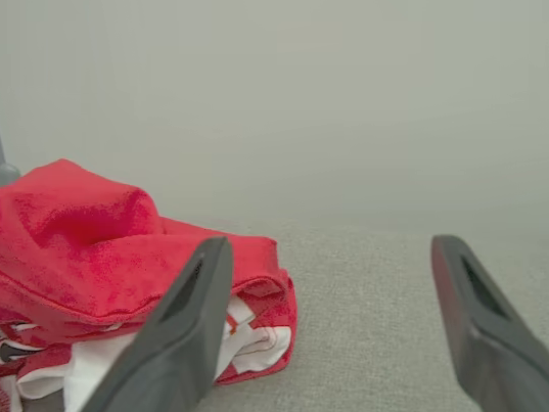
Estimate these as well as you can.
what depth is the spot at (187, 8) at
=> 29.5 inches.
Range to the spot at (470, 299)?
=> 3.2 inches.
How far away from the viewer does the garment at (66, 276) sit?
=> 9.0 inches.
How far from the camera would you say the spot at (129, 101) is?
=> 32.9 inches.
